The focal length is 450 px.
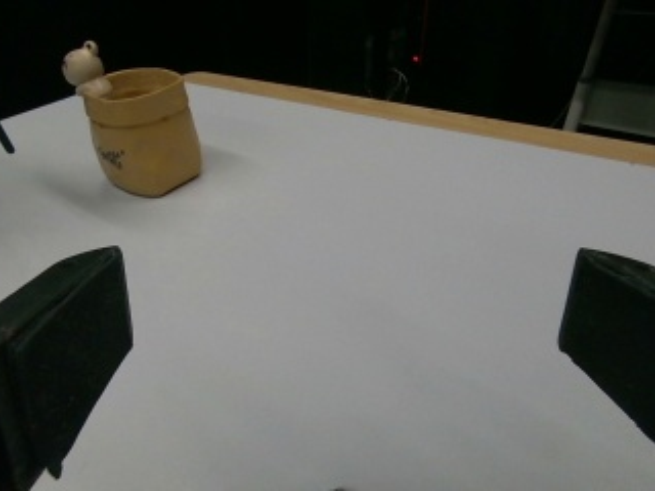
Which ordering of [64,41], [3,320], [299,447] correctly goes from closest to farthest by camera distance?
[3,320] < [299,447] < [64,41]

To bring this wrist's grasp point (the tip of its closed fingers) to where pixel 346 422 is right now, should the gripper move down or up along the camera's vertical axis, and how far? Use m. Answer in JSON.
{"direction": "down", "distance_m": 0.064}

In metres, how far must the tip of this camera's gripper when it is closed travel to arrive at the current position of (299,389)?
0.097

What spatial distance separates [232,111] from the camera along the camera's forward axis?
47.8cm

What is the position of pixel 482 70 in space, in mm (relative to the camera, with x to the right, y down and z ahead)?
(556, -633, 1631)

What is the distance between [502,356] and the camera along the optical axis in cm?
20.2

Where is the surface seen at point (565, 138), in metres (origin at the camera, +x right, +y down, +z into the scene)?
(0.226, -0.102, 0.434)

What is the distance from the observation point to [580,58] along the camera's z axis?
142.7cm

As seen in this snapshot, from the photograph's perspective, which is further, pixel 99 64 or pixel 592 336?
pixel 99 64

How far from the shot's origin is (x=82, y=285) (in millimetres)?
70

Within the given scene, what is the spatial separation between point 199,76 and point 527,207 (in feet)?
1.742

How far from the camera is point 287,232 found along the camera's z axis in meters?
0.288

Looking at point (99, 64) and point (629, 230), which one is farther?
point (99, 64)

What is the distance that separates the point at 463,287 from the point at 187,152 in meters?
0.223

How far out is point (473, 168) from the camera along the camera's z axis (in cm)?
34.7

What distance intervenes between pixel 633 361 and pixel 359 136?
0.354 metres

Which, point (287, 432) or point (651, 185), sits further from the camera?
point (651, 185)

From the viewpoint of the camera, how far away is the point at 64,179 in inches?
14.39

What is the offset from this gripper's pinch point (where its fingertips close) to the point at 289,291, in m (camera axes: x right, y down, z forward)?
(-0.024, 0.019, 0.129)

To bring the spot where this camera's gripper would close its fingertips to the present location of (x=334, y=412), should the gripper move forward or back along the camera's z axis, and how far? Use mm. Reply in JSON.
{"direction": "forward", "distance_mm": 69}

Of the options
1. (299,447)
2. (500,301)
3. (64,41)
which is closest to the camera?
(299,447)

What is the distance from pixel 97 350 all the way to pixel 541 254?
0.246 metres

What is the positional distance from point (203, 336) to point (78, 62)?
21.9cm

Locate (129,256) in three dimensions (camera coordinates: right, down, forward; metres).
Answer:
(-0.124, 0.007, 0.273)

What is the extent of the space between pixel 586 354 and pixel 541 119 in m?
1.753

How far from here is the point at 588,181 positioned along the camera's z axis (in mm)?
324

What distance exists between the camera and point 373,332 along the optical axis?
21.6cm
